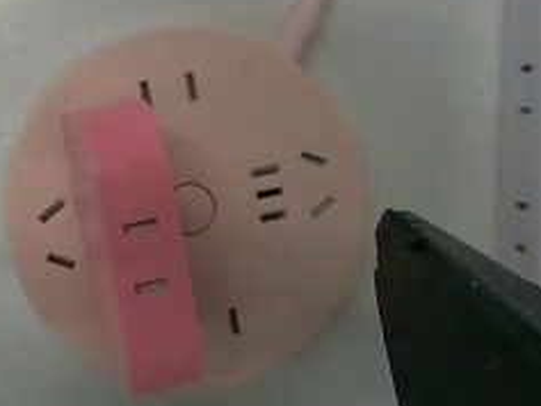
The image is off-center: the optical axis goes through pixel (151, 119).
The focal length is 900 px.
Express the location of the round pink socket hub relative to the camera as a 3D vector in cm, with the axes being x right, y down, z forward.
[1.4, 0.4, 24.5]
